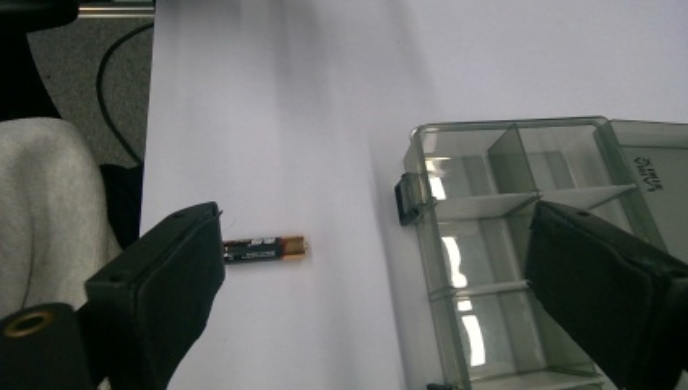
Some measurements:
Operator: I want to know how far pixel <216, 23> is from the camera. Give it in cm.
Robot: 27.7
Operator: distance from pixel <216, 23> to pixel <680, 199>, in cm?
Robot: 36.8
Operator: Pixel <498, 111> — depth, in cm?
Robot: 27.3
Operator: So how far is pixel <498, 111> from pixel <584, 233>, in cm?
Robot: 22.3
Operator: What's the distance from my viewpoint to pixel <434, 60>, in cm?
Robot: 28.5
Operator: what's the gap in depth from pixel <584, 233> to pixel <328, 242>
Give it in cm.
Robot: 14.8
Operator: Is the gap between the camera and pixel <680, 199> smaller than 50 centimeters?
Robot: yes
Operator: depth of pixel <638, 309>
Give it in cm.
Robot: 6.2
